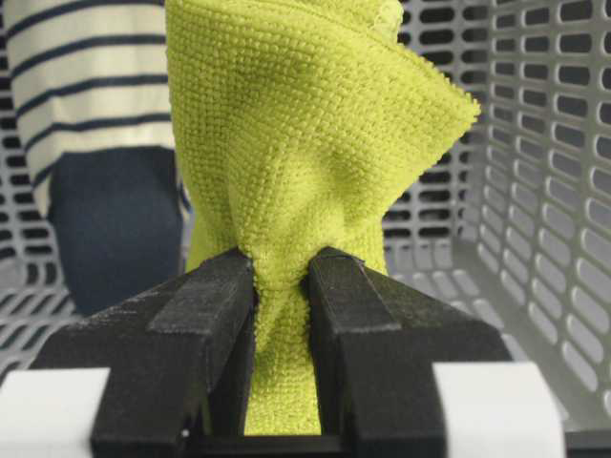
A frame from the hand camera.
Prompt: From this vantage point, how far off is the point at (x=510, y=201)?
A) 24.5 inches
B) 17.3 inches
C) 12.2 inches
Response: C

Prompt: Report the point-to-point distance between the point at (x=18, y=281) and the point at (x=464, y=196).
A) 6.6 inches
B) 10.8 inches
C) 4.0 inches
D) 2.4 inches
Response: B

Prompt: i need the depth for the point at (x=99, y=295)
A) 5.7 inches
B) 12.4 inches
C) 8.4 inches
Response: B

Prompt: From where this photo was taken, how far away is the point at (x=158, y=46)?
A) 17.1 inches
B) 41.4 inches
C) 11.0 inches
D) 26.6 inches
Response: C

